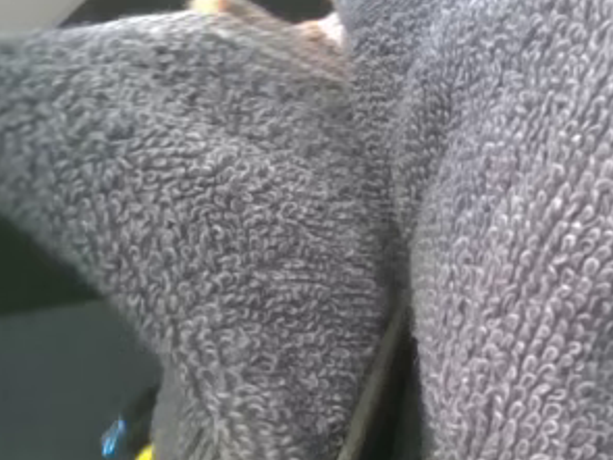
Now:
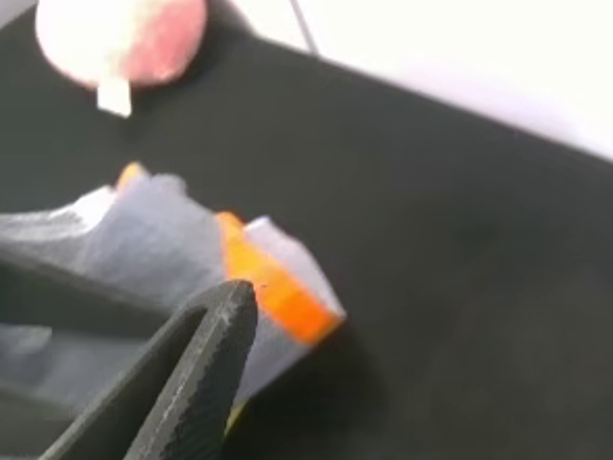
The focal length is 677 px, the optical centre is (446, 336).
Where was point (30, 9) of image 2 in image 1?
out of view
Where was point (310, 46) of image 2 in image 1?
out of view
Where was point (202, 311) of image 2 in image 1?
on the gripper
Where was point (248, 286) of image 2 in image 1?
moved
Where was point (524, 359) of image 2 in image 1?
out of view
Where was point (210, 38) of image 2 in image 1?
out of view
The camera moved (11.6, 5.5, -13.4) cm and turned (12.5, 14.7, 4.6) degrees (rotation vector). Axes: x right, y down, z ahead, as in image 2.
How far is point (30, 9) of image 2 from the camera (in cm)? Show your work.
In image 1: out of view, so can't triangulate
Estimated depth ≈ 67.9 cm
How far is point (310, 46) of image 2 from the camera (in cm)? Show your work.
In image 1: out of view, so can't triangulate
Estimated depth ≈ 50.0 cm
